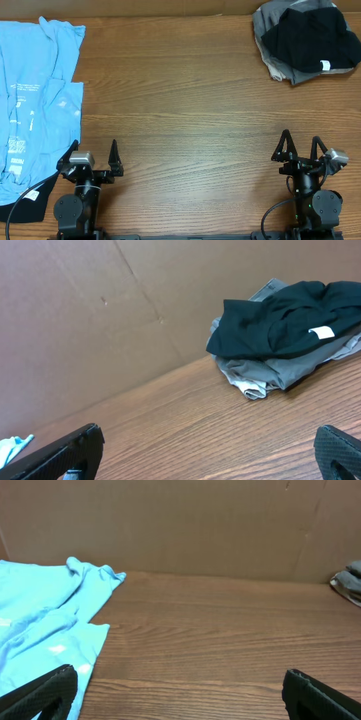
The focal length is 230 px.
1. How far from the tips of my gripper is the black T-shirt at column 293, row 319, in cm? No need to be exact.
35 cm
